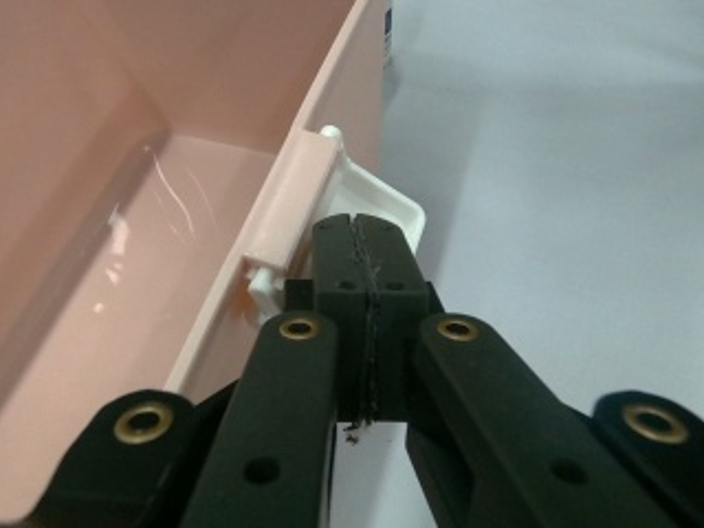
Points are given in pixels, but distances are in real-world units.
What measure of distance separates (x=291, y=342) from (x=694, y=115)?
29.0cm

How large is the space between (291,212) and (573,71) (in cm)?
26.7

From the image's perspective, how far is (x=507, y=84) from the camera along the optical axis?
284mm

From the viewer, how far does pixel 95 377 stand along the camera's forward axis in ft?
0.68

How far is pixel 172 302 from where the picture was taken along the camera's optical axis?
223mm

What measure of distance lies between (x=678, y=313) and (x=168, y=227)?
0.24 meters

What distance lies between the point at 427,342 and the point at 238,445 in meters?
0.03

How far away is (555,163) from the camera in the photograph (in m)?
0.26

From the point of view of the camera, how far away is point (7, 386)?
20.5cm

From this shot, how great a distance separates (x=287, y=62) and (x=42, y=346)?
0.566 ft

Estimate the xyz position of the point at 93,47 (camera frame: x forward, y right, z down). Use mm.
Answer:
(225, -127, -107)

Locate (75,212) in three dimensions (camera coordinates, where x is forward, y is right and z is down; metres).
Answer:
(0.244, -0.147, -0.028)

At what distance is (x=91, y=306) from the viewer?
22.3 cm

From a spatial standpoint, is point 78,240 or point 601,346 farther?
point 78,240

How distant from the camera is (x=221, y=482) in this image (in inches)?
1.88

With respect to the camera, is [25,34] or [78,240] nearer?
[25,34]

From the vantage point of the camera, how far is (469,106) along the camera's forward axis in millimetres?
277

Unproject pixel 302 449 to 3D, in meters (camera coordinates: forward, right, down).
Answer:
(0.052, -0.006, 0.021)

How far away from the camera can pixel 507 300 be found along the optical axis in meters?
0.22

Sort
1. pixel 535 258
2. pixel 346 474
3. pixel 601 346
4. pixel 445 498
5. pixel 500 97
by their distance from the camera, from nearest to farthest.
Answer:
pixel 445 498 → pixel 346 474 → pixel 601 346 → pixel 535 258 → pixel 500 97

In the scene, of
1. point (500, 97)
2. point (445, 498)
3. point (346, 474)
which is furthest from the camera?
point (500, 97)

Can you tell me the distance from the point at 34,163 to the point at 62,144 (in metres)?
0.02

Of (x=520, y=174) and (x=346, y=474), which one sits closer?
(x=346, y=474)
